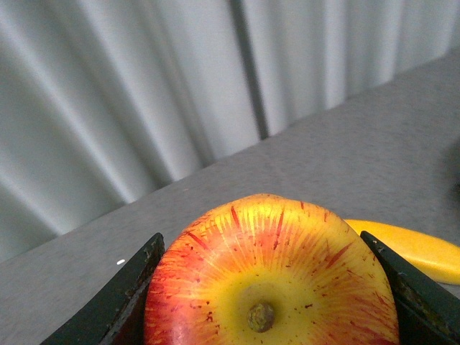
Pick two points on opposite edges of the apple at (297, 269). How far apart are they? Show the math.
True size ≈ 5.8 cm
Endpoints: (156, 269), (382, 269)
Size in pixels = 382 - 156 = 226 px
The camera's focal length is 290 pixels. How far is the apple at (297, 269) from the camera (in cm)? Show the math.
Depth = focal length · true size / size in pixels = 290 · 5.8 / 226 = 7.4 cm
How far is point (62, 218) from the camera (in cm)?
43.2
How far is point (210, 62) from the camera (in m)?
0.39
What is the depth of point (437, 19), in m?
0.48
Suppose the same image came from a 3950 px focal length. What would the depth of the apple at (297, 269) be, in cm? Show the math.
Depth = focal length · true size / size in pixels = 3950 · 5.8 / 226 = 101.4 cm
